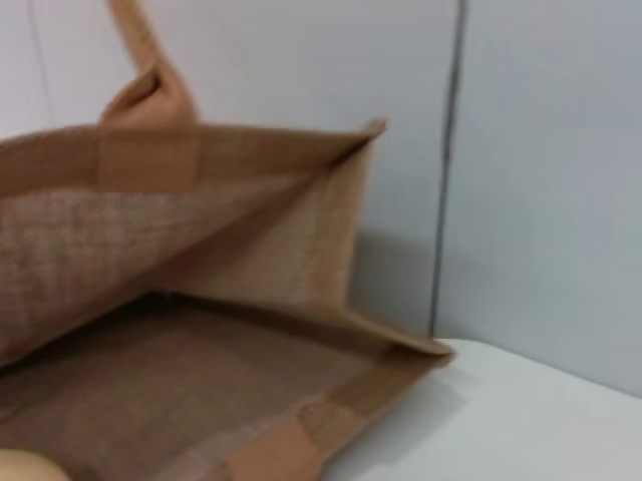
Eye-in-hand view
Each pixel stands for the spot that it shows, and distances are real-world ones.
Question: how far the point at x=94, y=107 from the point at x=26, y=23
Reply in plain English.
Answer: Looks like 97mm.

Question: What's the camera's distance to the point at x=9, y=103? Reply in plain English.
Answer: About 582mm from the camera.

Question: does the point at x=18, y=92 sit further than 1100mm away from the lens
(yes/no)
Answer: No.

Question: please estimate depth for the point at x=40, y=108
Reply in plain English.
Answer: It's roughly 551mm from the lens.

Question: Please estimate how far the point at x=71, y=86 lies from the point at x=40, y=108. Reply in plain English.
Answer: ~63mm

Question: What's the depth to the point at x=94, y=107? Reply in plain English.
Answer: That's 501mm.

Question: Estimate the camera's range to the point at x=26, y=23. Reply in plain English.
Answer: It's roughly 513mm from the lens.

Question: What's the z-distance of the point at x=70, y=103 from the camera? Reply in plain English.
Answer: That's 520mm.

